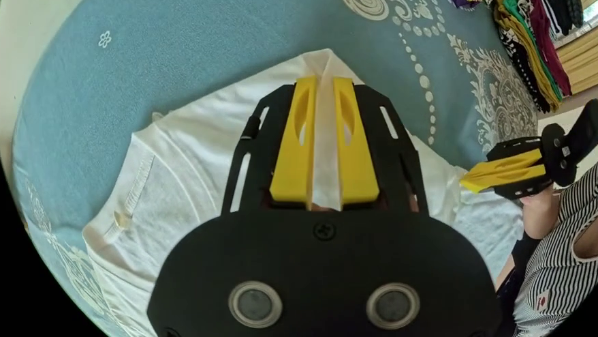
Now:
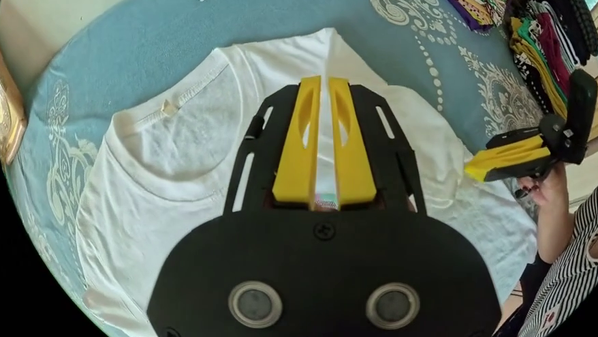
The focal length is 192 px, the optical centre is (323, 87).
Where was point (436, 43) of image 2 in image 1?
[423, 37]
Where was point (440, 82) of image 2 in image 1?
[432, 94]
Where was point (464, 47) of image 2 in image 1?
[453, 34]
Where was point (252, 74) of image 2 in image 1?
[192, 159]
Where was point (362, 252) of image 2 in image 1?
on the gripper
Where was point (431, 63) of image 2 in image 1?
[421, 69]
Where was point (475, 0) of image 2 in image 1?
out of view
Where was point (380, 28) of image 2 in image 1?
[354, 33]
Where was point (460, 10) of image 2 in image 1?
out of view
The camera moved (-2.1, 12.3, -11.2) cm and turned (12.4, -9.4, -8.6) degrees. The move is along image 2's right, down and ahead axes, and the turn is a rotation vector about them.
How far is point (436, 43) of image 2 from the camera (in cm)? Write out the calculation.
In image 1: (423, 37)
Lens distortion: too large to triangulate
Depth by eye ≈ 44.5 cm
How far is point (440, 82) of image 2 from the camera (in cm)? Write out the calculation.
In image 1: (432, 94)
Lens distortion: too large to triangulate
Depth by eye ≈ 38.6 cm
